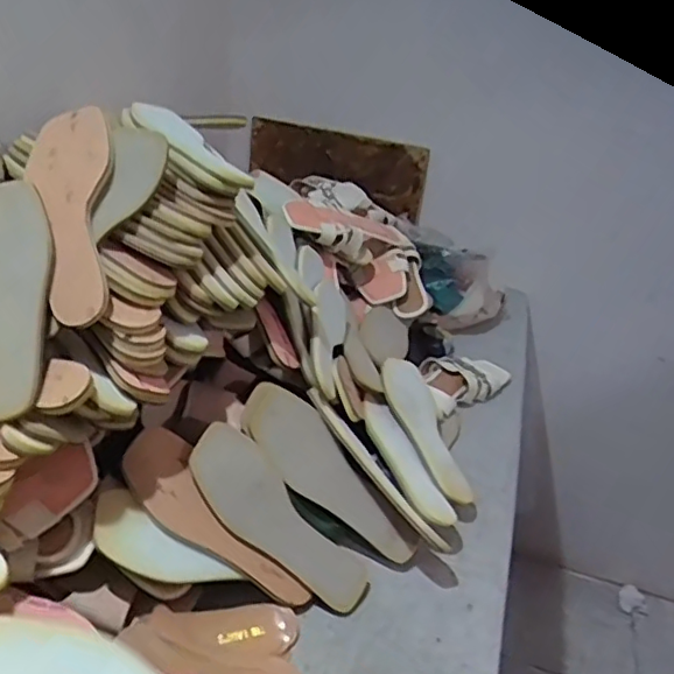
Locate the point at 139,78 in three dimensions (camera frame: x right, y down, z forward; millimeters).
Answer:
(-264, -345, 875)

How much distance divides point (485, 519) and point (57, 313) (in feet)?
1.760

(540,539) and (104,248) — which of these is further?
(540,539)

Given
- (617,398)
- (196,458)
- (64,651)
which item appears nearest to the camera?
(64,651)

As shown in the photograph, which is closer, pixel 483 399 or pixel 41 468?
pixel 41 468

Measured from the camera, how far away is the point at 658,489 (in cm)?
132.5

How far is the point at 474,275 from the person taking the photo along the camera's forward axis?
44.06 inches

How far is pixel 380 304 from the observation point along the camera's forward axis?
1043mm

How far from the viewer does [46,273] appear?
0.587 metres

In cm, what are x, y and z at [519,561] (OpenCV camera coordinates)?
(45.6, 56.0, 163.7)

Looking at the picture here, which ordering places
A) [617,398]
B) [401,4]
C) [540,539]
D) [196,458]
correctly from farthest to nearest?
[540,539] > [617,398] > [401,4] > [196,458]

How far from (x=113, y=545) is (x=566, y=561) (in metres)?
1.339

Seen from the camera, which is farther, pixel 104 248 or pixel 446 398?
pixel 446 398

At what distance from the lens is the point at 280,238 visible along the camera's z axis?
33.31 inches

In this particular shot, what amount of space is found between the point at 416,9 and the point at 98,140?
0.441 metres

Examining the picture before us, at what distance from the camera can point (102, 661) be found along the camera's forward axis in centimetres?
36.9

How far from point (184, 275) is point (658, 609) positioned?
1490 millimetres

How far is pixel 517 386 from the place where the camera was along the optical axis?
102.5 centimetres

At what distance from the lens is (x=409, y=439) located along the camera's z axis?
0.851 m

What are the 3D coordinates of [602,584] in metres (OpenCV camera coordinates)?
(0.661, 0.617, 1.633)

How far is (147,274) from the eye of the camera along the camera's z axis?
24.68 inches

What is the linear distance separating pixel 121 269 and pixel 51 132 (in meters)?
0.163

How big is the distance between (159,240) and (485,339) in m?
0.651
